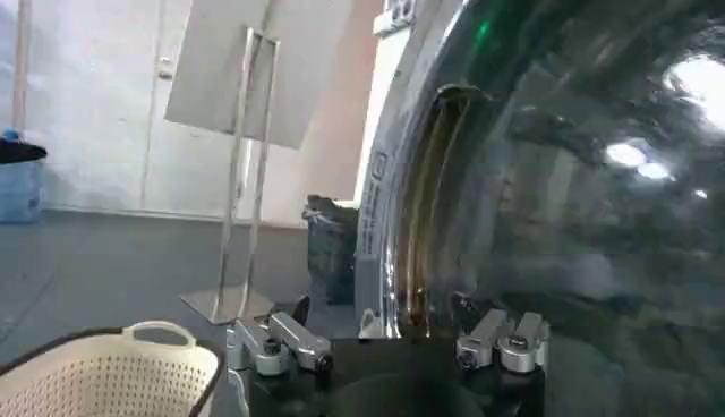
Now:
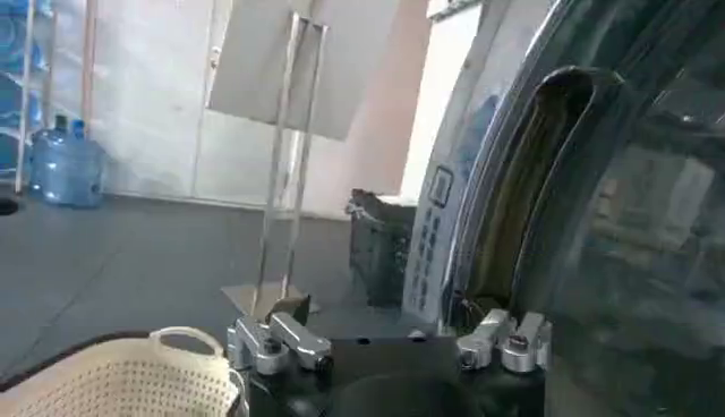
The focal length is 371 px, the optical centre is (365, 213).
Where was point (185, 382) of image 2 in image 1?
[159, 373]
